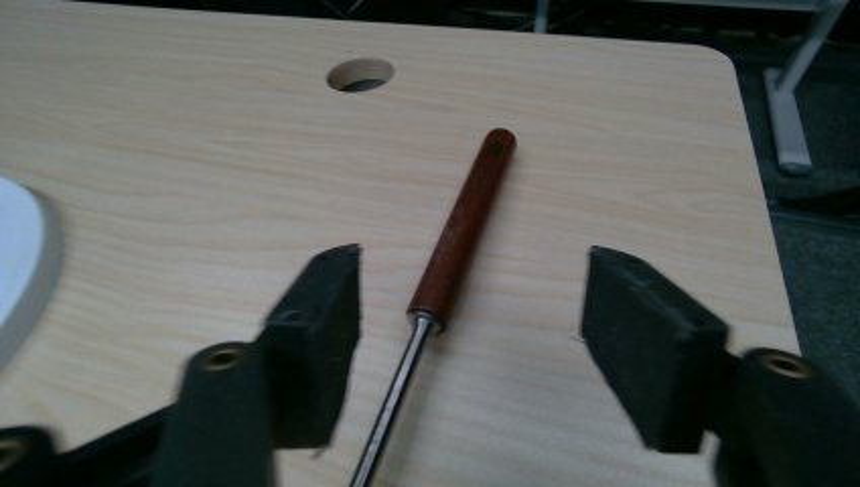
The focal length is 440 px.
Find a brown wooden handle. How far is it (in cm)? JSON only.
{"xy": [435, 299], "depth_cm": 16.7}
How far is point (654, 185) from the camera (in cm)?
22.3
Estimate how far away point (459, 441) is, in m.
0.153
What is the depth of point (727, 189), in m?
0.218
